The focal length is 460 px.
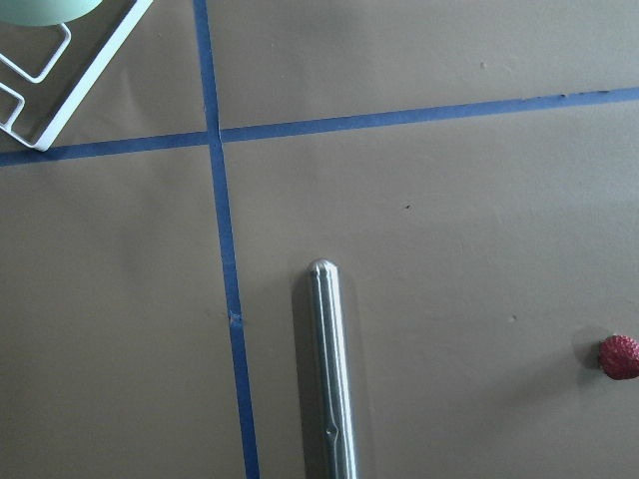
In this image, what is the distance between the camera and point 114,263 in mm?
334

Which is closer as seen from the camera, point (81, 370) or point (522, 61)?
point (81, 370)

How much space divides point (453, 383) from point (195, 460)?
0.197 meters

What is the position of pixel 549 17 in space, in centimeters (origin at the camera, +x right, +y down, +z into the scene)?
(17.6, -17.2, 35.4)

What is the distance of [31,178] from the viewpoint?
33.2 cm

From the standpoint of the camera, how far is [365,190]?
1.132ft

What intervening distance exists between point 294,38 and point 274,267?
171mm

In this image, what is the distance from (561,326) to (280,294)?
214 millimetres

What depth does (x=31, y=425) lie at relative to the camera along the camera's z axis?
32.9cm

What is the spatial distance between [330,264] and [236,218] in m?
0.078

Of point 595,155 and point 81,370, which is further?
point 595,155

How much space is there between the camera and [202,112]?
1.113 feet

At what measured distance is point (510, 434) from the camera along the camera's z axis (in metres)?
0.347

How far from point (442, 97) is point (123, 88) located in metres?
0.235

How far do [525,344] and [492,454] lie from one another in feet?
0.281

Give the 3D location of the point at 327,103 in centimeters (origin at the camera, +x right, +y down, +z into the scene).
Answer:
(0.6, -10.3, 34.5)

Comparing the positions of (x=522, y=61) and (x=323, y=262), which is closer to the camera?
(x=323, y=262)

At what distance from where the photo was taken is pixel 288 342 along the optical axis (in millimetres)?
340

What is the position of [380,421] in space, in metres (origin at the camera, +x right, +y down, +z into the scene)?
(0.045, 0.132, 0.342)

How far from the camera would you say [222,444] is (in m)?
0.336

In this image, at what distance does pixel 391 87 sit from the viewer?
0.347 m
